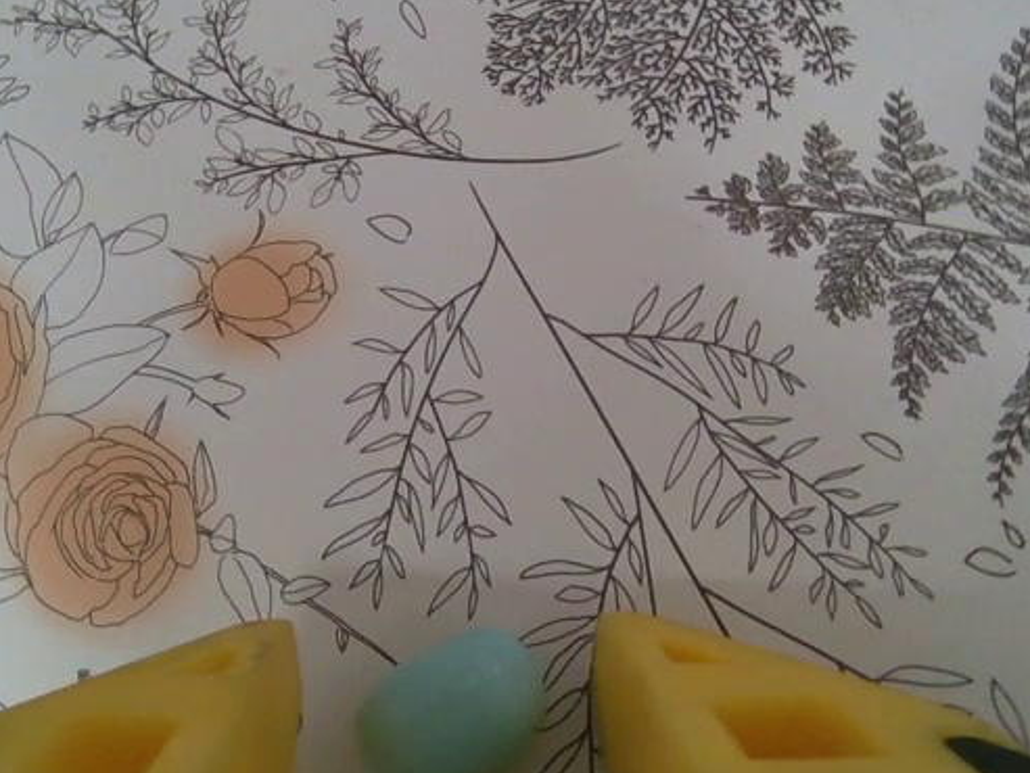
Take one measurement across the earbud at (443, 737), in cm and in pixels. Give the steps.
Actual size ≈ 1.9 cm
Edges: (358, 737), (529, 737)
Size in pixels = 529 - 358 = 171 px
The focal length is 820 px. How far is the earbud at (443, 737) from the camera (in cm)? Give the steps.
Distance from the camera = focal length * actual size / size in pixels = 820 * 1.9 / 171 = 9.1 cm
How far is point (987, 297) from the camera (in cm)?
10.4
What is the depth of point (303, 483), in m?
0.110
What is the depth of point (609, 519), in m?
0.102
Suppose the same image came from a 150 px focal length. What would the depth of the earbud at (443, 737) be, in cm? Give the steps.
Distance from the camera = focal length * actual size / size in pixels = 150 * 1.9 / 171 = 1.7 cm
